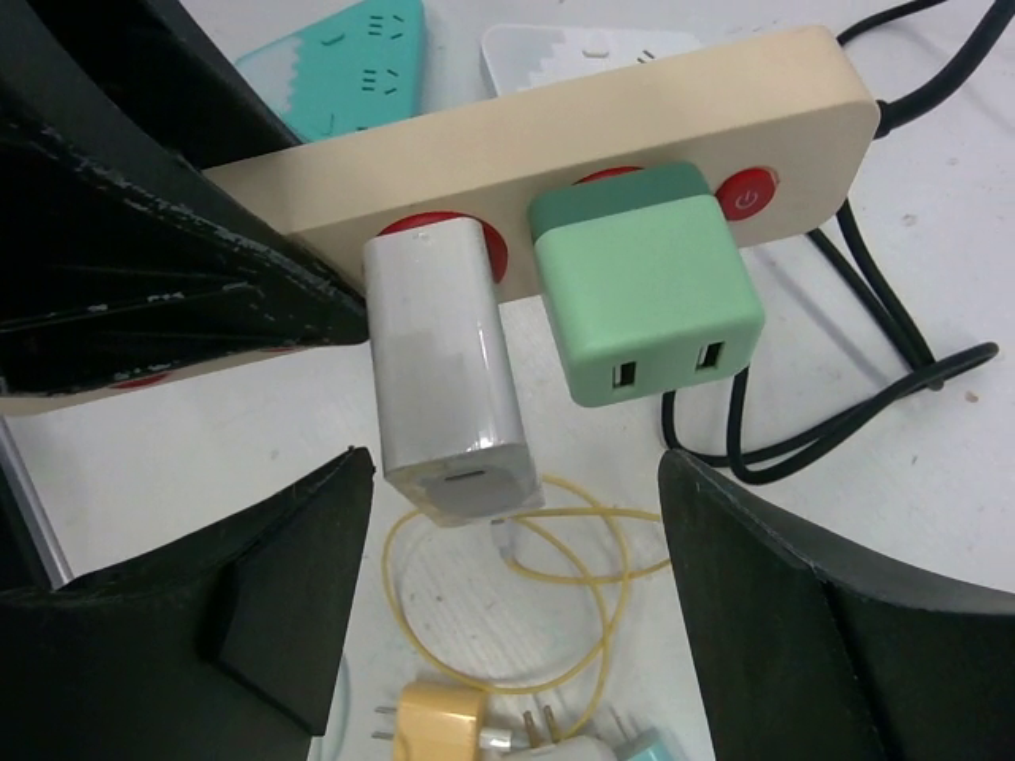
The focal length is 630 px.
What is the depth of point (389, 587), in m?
0.354
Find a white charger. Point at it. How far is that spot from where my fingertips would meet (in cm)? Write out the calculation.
Where the fingertips would meet: at (514, 465), depth ≈ 14.9 cm
White charger: at (455, 455), depth ≈ 11.4 cm
Ahead = object depth - fingertip depth = 11.4 - 14.9 = -3.5 cm
Right of the fingertips ≈ -1.0 cm
Down from the fingertips ≈ -0.6 cm
Straight-line distance = sqrt(ahead^2 + right^2 + down^2) = sqrt((-3.5)^2 + (-1.0)^2 + (-0.6)^2) = 3.7 cm
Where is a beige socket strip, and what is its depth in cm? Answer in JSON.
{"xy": [781, 102], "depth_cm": 13.7}
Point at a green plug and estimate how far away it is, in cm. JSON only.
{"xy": [654, 305], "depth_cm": 12.0}
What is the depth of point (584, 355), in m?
0.119
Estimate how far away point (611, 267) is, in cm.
12.4
